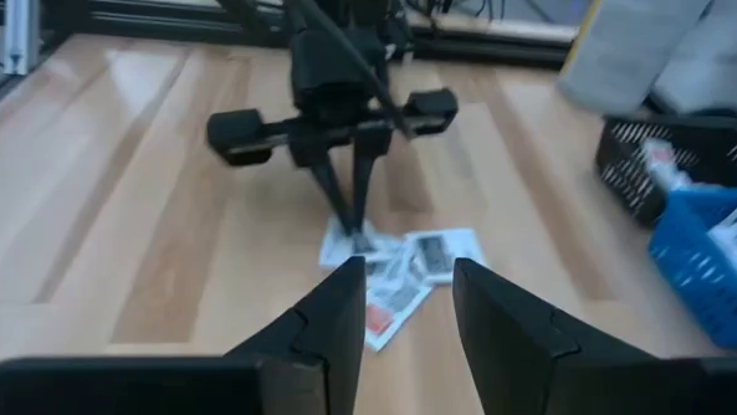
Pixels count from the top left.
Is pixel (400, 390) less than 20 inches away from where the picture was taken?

yes

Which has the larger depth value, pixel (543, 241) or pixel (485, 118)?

pixel (485, 118)

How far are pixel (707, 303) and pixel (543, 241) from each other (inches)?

4.5 inches

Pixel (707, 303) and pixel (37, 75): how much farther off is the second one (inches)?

5.7 inches

